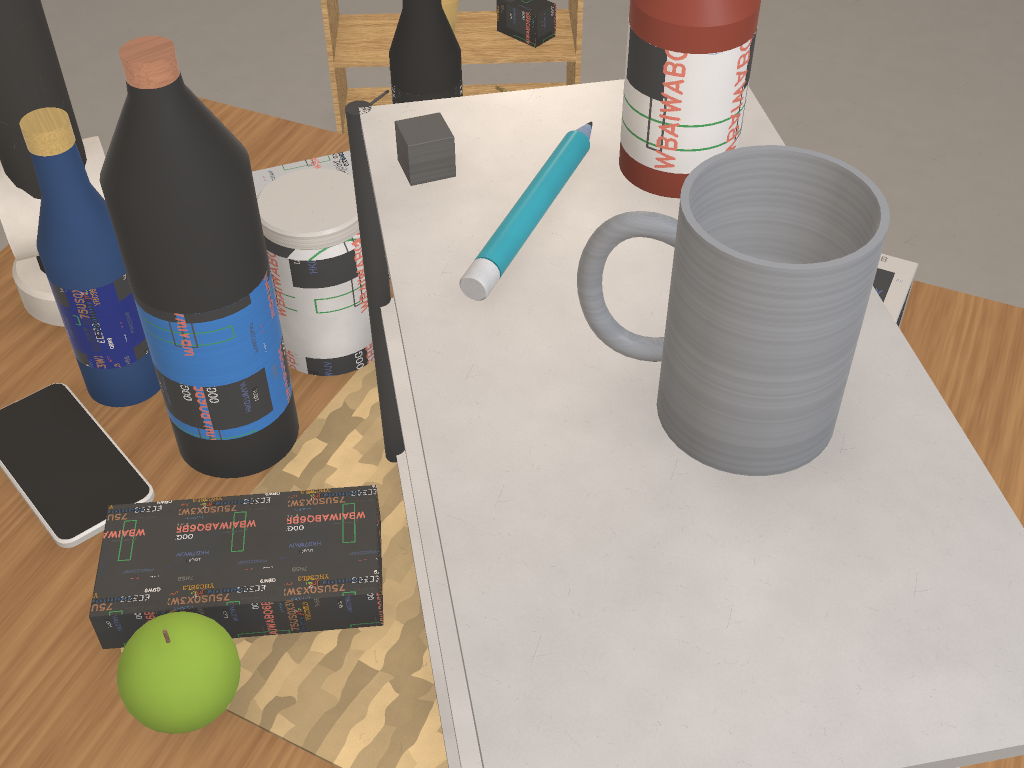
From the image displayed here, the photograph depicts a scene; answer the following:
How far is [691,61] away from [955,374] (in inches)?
18.84

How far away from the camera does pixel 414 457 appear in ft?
2.214

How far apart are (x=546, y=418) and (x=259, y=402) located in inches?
14.50

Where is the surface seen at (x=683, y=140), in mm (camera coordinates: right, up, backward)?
(83, 117, -586)

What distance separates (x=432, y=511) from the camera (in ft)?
2.124

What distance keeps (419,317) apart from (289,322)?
0.366 metres

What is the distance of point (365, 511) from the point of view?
0.790 meters

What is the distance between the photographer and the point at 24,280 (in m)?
0.963

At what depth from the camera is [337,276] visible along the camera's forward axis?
2.818ft

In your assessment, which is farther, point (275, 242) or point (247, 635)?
point (275, 242)

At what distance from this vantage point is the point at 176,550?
2.520 feet

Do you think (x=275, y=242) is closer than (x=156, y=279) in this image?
No

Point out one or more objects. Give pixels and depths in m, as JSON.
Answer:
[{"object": "marker", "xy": [525, 215], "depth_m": 0.578}, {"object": "box", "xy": [243, 563], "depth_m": 0.761}]

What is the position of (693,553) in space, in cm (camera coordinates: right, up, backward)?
(6.8, -6.3, -45.3)

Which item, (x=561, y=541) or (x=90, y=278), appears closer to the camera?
(x=561, y=541)

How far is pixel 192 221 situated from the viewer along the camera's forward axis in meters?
0.703

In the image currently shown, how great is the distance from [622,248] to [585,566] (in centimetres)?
18.9

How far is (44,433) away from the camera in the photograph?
88.2cm
